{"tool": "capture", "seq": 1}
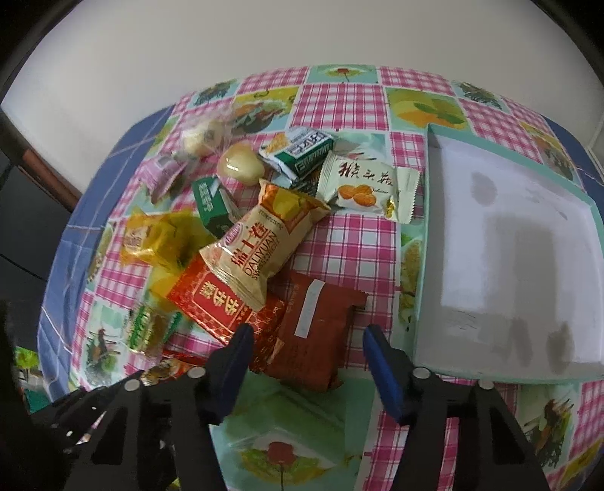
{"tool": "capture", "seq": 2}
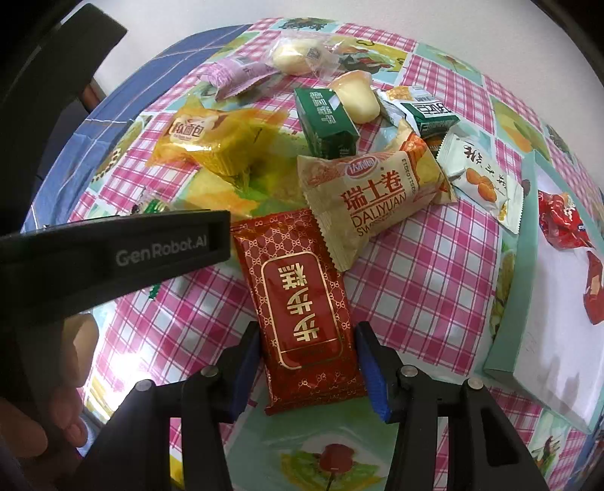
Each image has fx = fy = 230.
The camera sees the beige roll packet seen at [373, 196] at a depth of 10.9 centimeters.
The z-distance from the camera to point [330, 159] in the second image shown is 12.4 centimeters.
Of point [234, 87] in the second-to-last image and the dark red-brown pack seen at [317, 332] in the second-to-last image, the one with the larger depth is point [234, 87] in the second-to-last image.
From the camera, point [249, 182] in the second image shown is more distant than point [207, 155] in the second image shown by 3.1 centimeters.
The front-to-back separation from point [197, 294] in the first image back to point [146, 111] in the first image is 24.9 centimeters.
